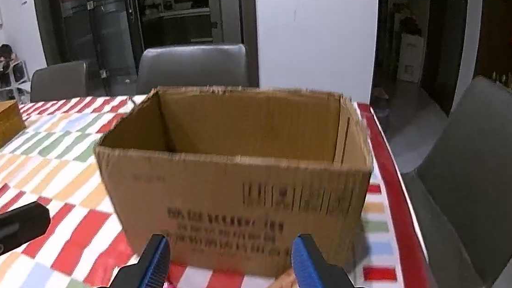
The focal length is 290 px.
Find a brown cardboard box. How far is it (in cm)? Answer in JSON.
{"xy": [230, 173], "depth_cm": 20.4}
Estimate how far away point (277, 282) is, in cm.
25.0
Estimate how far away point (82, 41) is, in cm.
168.9
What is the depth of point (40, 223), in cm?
12.2
